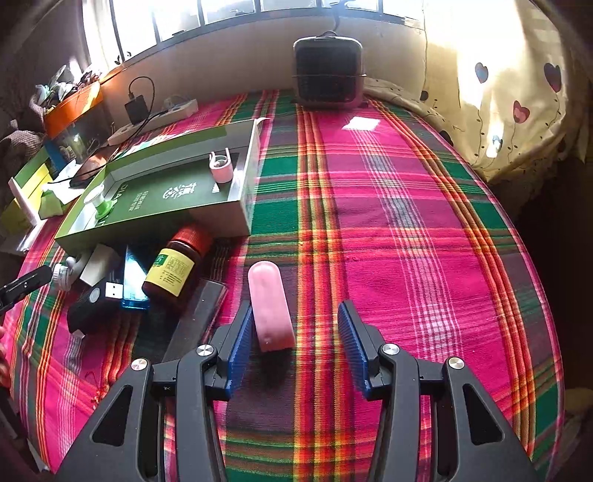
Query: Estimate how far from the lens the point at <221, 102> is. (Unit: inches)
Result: Approx. 17.2in
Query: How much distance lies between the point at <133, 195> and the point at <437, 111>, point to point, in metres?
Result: Approx. 0.622m
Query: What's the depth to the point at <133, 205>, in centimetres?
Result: Approx. 21.3cm
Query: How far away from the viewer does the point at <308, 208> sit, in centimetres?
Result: Approx. 18.2cm
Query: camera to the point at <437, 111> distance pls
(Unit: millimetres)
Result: Approx. 391mm
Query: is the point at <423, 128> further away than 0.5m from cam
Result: No
